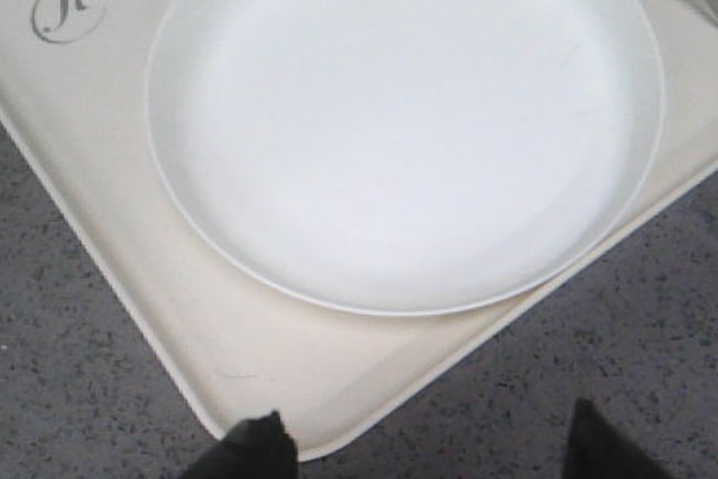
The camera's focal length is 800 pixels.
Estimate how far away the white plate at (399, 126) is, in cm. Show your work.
True size ~ 18.3 cm
Edge pixels: (150, 127), (660, 127)
Size in pixels = 660 - 150 = 510 px
Depth = focal length * true size / size in pixels = 800 * 18.3 / 510 = 28.7 cm
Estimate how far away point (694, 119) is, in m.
0.307
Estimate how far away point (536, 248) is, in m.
0.283
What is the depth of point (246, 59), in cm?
31.5
